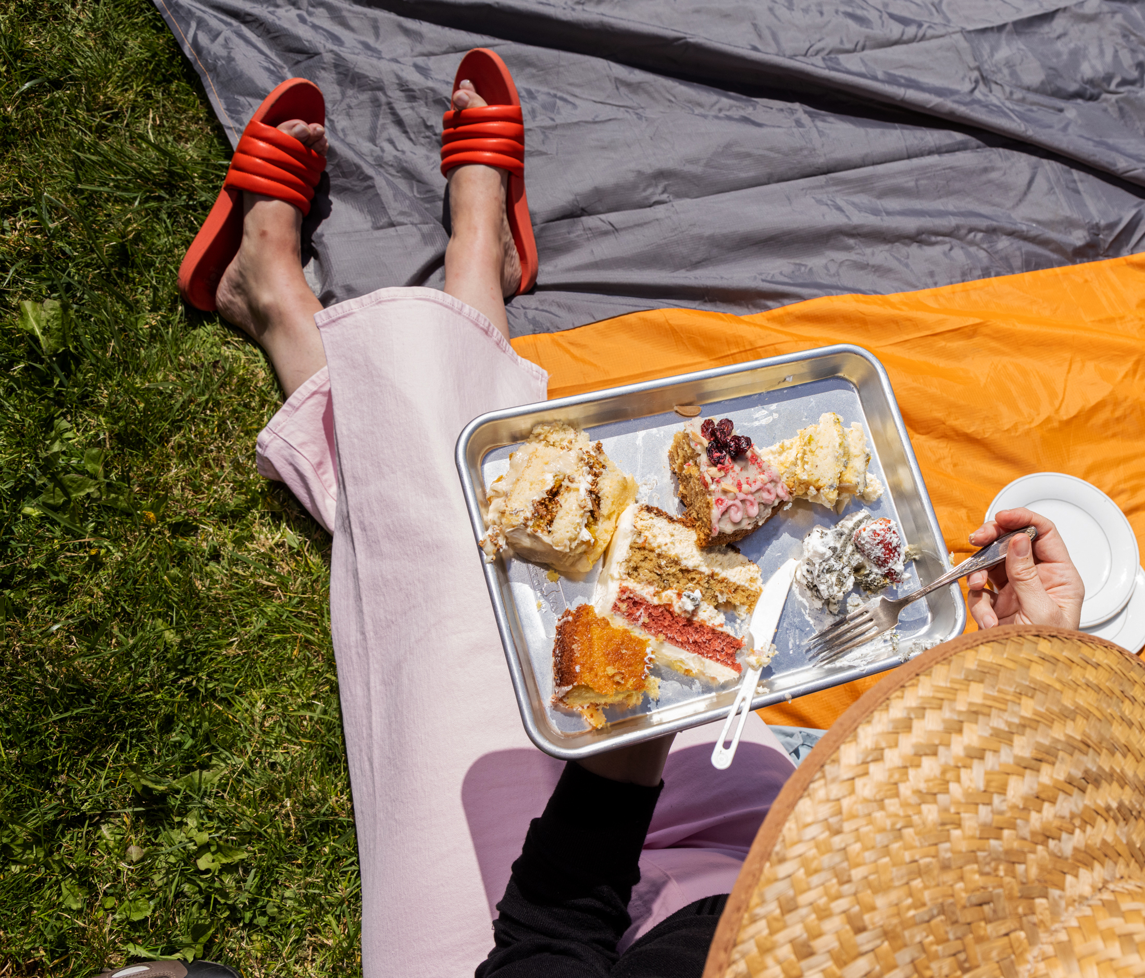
1. How long would a straight line from the white plastic knife located at (x=751, y=660) to the silver fork located at (x=893, y=606) be (millimeters)? Format: JSON
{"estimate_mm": 107}
2. The silver fork located at (x=893, y=606) is it farther from camera than the shoe located at (x=494, y=144)? Format: JSON
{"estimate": false}
3. Say the depth of the cake slice located at (x=678, y=593). In millimeters, please. Format: JSON
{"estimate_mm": 640}
4. What's the depth of the white plastic knife located at (x=751, y=660) in this frame (millimeters)? Format: JSON
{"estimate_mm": 619}
5. Which is further off, pixel (x=671, y=312) or pixel (x=548, y=612)? Format: JSON
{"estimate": "pixel (x=671, y=312)"}
6. Let me know the depth of the metal baking tray located at (x=772, y=545). In millimeters, please. Format: JSON
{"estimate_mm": 662}
7. Give the 3D distance separating the cake slice located at (x=678, y=593) and the shoe located at (x=494, y=144). In millimeters, please. Format: JSON
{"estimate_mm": 492}
